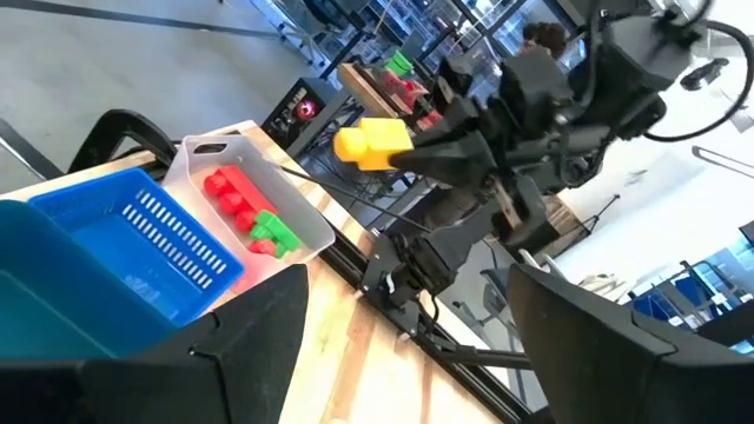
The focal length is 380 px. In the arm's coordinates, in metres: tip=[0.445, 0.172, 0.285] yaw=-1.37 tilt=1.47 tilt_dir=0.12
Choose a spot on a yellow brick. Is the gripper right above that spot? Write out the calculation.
Yellow brick: at (370, 141)
Going straight down, the gripper lands: below the image
Offset right in the image ≈ 0.001 m
Offset up in the image ≈ 0.214 m
Image right, in the arm's axes = (cos(yaw), sin(yaw)) = (cos(-1.37), sin(-1.37)) = (0.199, -0.980)
Image up, in the arm's axes = (-sin(yaw), cos(yaw)) = (0.980, 0.199)
Move = offset right * image right + offset up * image up = 0.001 * (0.199, -0.980) + 0.214 * (0.980, 0.199) = (0.210, 0.042) m
New position = tip + move = (0.445, 0.172) + (0.210, 0.042) = (0.655, 0.214) m
Length of the move = sqrt(0.210^2 + 0.042^2) = 0.214 m
Lined up (within 0.02 m)? 0.214 >= 0.02, so no
